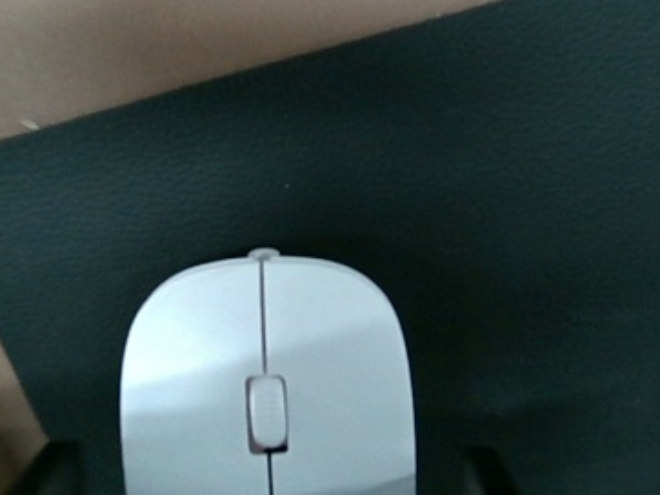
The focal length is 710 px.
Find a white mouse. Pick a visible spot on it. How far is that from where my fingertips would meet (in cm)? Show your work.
Where the fingertips would meet: pixel (272, 467), depth ≈ 16.4 cm
White mouse: pixel (268, 428), depth ≈ 13.8 cm
Forward = object depth - fingertip depth = 13.8 - 16.4 = -2.6 cm
Right of the fingertips ≈ 0.1 cm
Down from the fingertips ≈ -1.8 cm
Distance = √(forward² + right² + down²) = √((-2.6)² + 0.1² + (-1.8)²) = 3.2 cm
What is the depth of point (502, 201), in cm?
14.2
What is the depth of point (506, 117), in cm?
13.7
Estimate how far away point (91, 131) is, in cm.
13.5
